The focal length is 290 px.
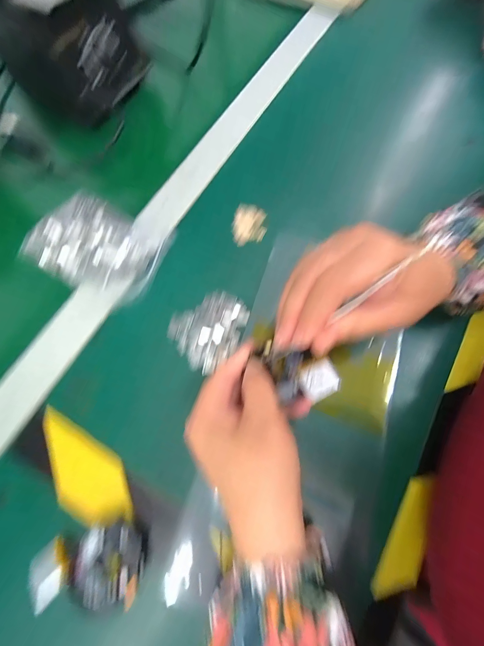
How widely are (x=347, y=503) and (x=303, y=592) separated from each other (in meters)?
0.143

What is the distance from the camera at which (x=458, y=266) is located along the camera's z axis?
0.197 m

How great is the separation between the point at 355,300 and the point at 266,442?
0.320 ft

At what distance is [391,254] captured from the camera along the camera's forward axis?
15.8 cm

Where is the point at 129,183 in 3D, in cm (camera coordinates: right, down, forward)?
(-19.8, -24.5, 50.2)

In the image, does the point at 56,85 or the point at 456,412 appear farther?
the point at 56,85

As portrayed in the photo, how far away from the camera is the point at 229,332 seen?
0.249 m

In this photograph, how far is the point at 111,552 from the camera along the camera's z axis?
20.0cm

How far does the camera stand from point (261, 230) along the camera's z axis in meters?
0.283

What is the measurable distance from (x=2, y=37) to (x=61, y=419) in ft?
1.481

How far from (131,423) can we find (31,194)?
40.8 centimetres

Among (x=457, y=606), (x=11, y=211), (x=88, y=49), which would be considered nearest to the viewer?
(x=457, y=606)

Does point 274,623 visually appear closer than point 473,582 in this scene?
Yes

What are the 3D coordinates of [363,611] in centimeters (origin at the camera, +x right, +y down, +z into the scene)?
(8.9, 21.1, 20.8)

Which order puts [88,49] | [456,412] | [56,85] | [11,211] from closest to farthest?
1. [456,412]
2. [88,49]
3. [56,85]
4. [11,211]

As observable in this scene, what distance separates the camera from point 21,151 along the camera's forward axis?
1.330 feet

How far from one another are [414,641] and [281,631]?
0.853 ft

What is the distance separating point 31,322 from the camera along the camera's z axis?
455mm

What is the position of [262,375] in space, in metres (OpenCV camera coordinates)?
(0.014, 0.037, 0.200)

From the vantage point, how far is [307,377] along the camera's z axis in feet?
0.610

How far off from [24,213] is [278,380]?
18.80 inches

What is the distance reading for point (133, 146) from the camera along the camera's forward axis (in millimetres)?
476

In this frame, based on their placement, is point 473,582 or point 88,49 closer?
point 473,582
